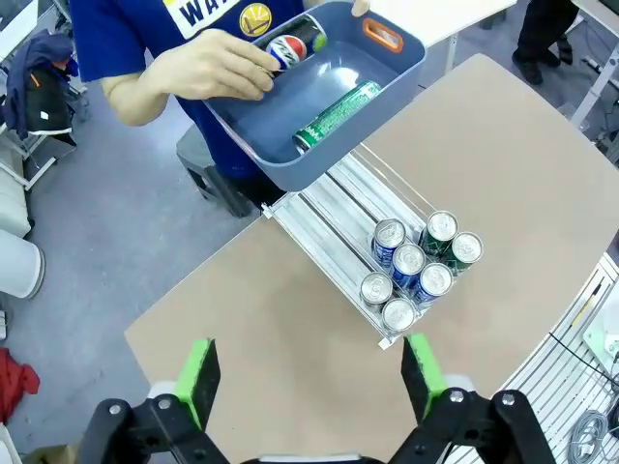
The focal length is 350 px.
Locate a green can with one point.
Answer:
[338, 116]

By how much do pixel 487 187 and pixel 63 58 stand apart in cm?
250.4

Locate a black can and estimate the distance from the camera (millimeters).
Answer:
(295, 43), 442 millimeters

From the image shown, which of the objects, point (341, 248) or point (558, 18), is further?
point (558, 18)

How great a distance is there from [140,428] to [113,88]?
571 millimetres

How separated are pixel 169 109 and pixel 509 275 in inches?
88.19

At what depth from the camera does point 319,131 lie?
44.1 centimetres

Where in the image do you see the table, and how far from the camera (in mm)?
(243, 309), 690 mm

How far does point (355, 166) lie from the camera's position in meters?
0.748

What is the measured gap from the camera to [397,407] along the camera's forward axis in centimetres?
58.3

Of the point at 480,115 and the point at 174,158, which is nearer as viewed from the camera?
the point at 480,115

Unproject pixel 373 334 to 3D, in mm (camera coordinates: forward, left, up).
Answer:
(635, -119, -189)

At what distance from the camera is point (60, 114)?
1.807m

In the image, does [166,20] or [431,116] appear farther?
[431,116]

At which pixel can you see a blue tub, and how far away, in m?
[329, 156], 0.440 m

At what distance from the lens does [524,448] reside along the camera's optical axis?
68 mm

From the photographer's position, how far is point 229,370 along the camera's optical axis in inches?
25.69

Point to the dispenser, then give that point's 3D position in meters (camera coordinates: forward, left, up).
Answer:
(334, 217), at (0.717, -0.048, 0.035)

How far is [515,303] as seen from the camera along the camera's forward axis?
0.604m

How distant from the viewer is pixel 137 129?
6.972ft

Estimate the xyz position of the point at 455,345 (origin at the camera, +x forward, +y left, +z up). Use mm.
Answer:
(601, -274, -210)

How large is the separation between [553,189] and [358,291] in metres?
0.512
